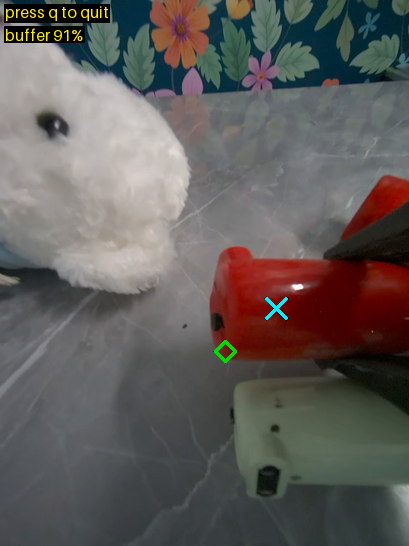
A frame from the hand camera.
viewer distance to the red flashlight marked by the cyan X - 6.5 centimeters.
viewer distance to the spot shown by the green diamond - 7.0 centimeters.
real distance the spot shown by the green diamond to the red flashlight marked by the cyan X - 2.0 centimeters.
